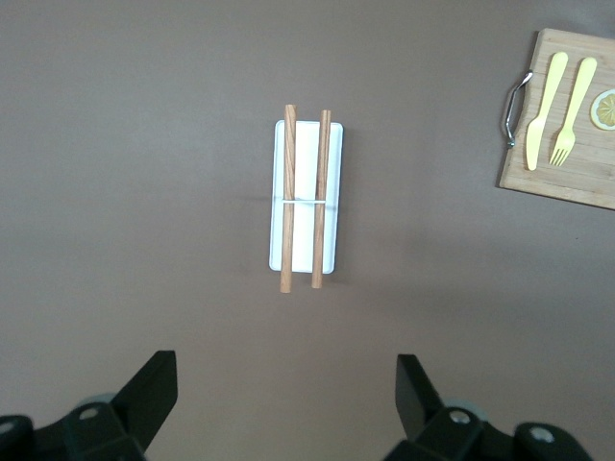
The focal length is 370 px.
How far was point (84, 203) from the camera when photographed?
0.621 meters

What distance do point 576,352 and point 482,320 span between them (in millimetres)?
169

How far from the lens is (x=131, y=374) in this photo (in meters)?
0.658

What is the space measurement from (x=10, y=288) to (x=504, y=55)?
0.905m

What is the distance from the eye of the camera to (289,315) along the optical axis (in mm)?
634

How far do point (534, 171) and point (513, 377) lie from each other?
1.146 feet

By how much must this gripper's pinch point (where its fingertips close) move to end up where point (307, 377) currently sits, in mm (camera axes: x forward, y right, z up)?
(483, 4, -187)

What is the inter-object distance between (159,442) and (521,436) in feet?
2.432

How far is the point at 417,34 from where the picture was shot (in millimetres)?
569

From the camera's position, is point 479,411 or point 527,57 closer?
point 527,57

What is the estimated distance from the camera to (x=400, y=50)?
57.3cm

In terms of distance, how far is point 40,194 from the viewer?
2.039 feet

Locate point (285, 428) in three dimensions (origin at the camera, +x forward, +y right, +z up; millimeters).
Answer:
(661, -44, -347)

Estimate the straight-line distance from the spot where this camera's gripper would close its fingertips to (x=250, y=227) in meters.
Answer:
0.467

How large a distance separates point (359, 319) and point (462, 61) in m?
0.442

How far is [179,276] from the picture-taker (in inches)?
24.88

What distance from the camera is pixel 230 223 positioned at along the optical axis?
0.617 metres

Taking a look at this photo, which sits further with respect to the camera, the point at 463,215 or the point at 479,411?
the point at 479,411

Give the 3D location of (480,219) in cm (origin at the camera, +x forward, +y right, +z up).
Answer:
(60.1, 27.6, 2.5)

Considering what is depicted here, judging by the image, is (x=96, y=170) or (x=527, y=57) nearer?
(x=527, y=57)

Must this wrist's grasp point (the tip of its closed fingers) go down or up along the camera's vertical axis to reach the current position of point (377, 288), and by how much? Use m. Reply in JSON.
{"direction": "down", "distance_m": 0.028}

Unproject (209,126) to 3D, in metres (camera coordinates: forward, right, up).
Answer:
(0.598, -0.162, 0.174)

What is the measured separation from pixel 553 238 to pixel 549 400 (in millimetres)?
281

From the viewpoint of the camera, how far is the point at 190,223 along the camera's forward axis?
0.620m

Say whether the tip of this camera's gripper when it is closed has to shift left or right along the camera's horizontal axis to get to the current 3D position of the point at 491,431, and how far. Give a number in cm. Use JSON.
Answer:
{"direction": "right", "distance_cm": 6.2}
